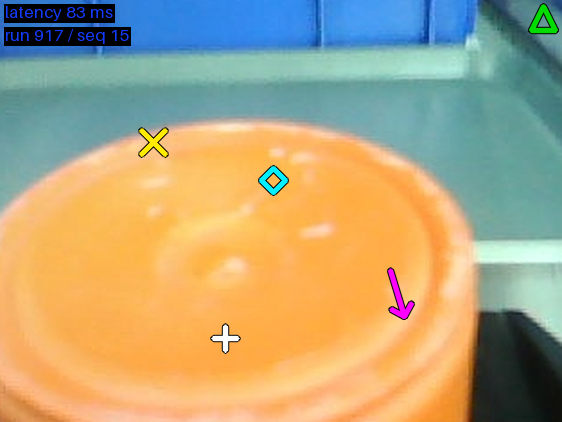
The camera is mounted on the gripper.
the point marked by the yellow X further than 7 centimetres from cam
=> yes
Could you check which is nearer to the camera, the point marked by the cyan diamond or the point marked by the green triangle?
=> point marked by the cyan diamond
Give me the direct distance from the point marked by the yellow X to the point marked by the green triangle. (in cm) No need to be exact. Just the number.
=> 54
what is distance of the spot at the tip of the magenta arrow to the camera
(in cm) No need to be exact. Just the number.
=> 8
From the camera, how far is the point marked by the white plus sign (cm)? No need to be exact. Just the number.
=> 8
